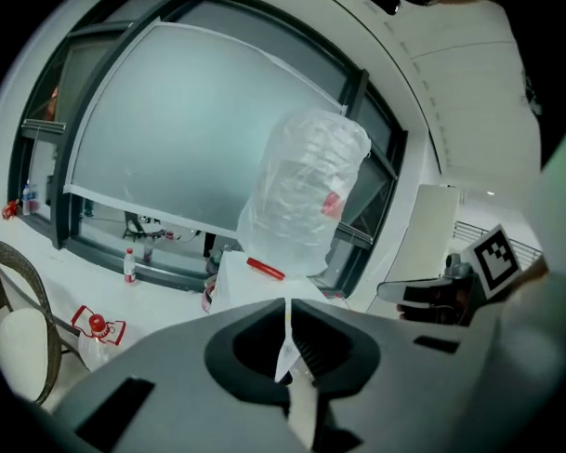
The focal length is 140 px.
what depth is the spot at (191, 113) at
57.3 cm
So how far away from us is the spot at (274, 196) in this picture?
31.6 cm
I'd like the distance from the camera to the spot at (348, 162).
30.3 cm
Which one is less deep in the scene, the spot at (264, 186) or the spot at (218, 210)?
the spot at (264, 186)
